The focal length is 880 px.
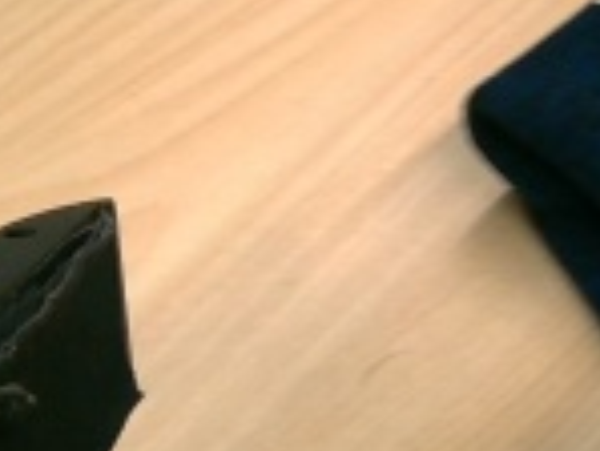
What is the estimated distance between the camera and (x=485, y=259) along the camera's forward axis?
0.615 ft

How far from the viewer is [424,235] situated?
0.192 m

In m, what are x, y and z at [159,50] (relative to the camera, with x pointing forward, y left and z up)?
(0.223, 0.034, 0.044)

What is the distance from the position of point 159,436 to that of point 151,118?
0.248ft

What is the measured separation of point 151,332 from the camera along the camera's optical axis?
190mm

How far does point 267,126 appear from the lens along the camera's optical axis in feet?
0.687

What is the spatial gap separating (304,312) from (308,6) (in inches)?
3.30

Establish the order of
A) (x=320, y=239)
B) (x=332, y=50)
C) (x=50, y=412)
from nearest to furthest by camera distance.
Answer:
(x=50, y=412) → (x=320, y=239) → (x=332, y=50)

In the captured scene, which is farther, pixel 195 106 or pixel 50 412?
pixel 195 106

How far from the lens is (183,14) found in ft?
0.747

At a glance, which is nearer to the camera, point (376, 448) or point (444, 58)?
point (376, 448)

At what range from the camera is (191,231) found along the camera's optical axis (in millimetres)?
199

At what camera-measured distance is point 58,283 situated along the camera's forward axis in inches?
3.38

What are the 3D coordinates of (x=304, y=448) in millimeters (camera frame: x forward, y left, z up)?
(174, -1, -44)

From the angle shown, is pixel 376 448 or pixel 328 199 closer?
pixel 376 448

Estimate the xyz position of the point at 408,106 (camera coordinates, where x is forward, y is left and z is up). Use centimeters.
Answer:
(20.8, -2.7, 2.9)

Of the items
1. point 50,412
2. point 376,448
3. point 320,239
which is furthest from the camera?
point 320,239

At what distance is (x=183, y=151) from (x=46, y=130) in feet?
0.109

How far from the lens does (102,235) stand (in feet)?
0.312

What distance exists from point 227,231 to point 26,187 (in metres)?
0.048

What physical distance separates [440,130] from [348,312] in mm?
50

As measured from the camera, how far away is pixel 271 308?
0.619ft

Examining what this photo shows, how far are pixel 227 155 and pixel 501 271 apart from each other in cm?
6.9
